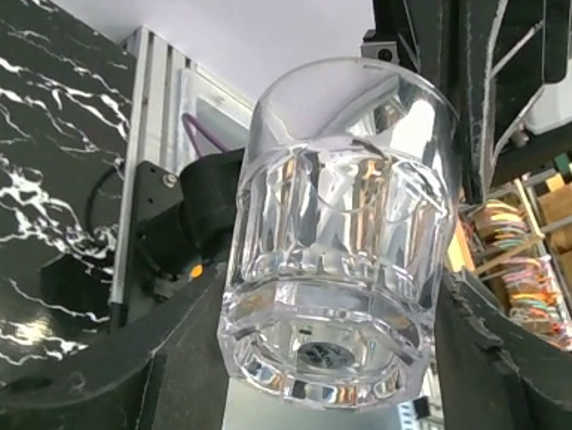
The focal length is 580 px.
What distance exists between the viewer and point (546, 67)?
0.20 m

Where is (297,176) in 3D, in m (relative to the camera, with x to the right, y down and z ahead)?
(0.003, -0.009, 0.133)

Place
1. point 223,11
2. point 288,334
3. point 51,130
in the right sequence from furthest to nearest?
point 223,11 → point 51,130 → point 288,334

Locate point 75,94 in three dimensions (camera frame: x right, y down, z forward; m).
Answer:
(-0.214, -0.123, 0.611)

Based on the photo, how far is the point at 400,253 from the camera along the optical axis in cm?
12.4

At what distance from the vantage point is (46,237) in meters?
0.52

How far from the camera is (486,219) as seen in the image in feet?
12.72

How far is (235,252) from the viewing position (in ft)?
0.45

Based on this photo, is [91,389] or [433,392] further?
[433,392]

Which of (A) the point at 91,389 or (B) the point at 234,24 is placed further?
(B) the point at 234,24

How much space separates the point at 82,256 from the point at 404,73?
0.45 metres

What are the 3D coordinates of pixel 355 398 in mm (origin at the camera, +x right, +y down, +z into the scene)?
(16, 41, 131)

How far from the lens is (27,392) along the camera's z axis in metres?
0.07

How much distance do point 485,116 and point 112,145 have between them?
52.6 cm

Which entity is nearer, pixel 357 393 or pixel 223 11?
pixel 357 393

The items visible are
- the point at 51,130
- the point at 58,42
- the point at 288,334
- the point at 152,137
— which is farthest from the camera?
the point at 152,137

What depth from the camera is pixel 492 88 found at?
0.16m

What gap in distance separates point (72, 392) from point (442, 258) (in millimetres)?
90

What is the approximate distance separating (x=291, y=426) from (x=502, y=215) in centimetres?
349.6

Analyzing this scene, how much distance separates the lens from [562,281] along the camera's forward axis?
356.8 centimetres

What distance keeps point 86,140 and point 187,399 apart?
537 millimetres

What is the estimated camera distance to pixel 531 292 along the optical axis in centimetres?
337.8

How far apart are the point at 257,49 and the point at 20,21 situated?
303mm
